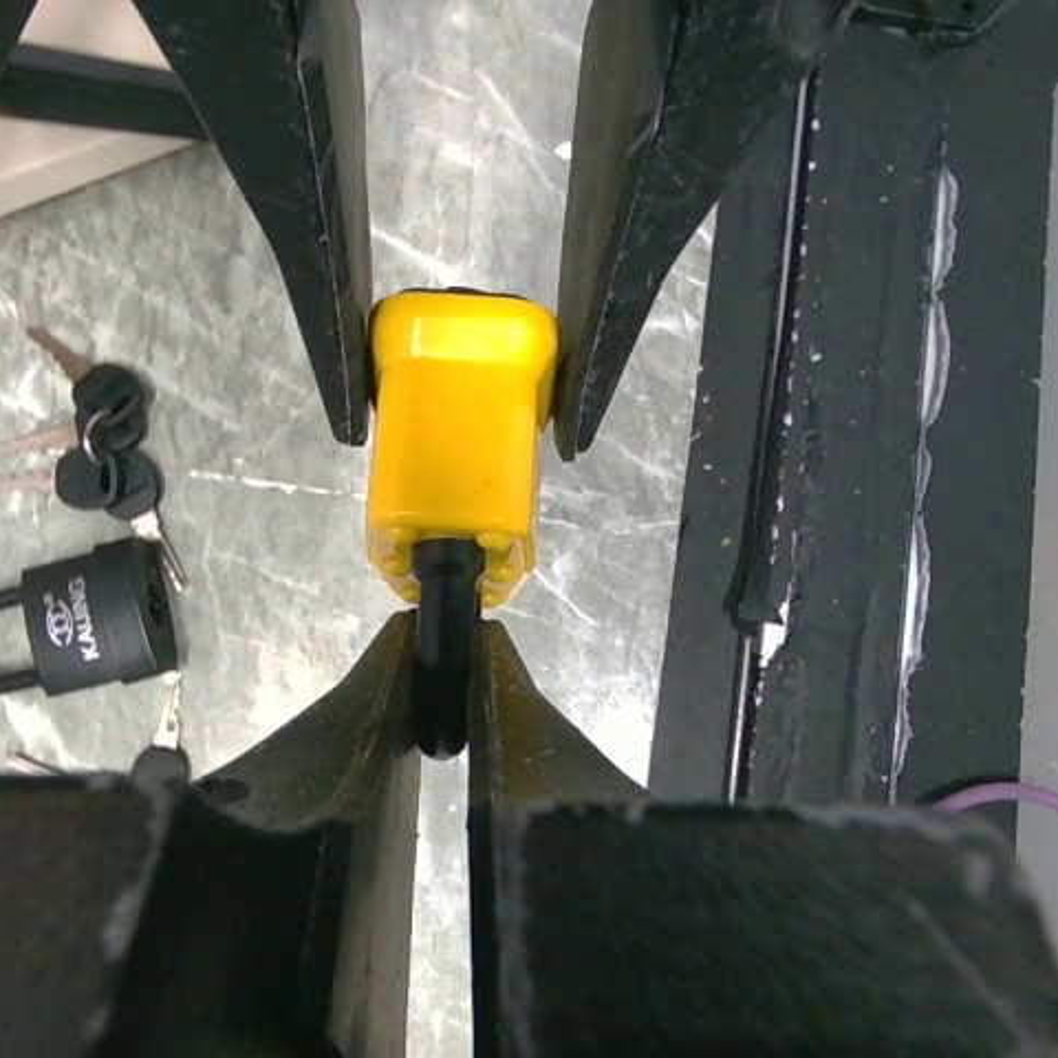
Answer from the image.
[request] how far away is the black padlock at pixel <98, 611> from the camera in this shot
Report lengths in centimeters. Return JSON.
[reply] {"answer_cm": 33.4}
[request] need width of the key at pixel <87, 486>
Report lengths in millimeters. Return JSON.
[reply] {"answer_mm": 27}
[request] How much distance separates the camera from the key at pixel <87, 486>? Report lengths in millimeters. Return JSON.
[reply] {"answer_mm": 357}
